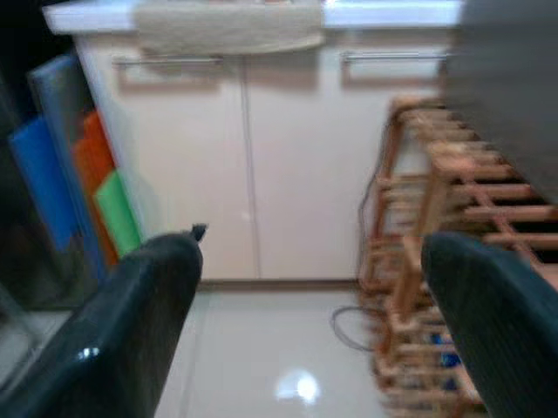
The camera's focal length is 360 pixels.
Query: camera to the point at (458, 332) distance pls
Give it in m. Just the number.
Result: 0.085
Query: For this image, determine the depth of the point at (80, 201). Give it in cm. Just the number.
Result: 75.1
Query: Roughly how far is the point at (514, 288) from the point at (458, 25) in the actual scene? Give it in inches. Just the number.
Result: 26.3
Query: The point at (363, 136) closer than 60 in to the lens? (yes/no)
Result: yes
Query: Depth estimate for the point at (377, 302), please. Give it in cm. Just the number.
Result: 96.8
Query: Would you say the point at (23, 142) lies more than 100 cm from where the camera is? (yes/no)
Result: no
